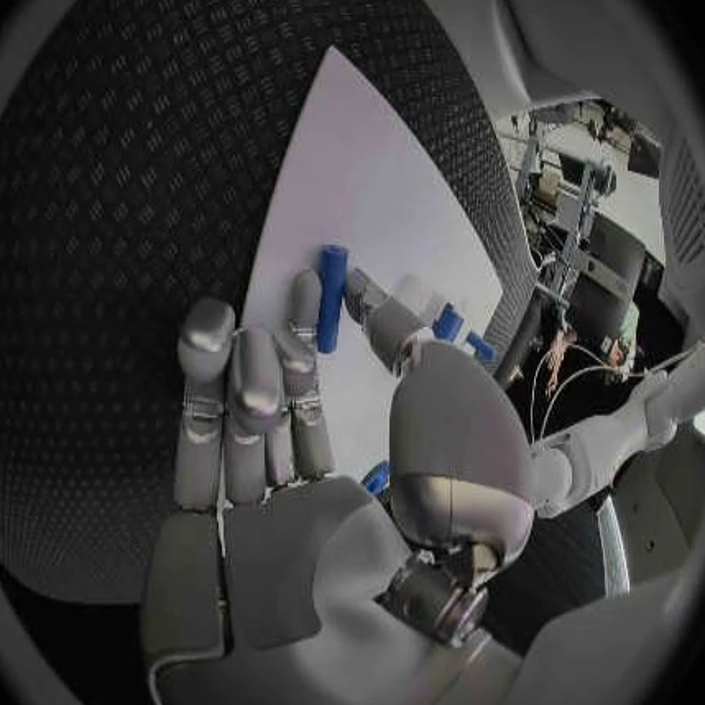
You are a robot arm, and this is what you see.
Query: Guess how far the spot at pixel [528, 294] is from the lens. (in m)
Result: About 0.523 meters from the camera.
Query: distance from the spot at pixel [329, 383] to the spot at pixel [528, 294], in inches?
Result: approx 25.9 inches
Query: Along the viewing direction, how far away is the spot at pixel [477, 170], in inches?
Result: Its depth is about 6.4 inches.
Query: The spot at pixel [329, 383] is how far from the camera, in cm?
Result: 16.6 centimeters.
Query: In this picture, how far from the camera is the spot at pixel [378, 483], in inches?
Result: I'd say 12.8 inches.
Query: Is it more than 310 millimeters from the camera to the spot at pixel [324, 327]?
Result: nope
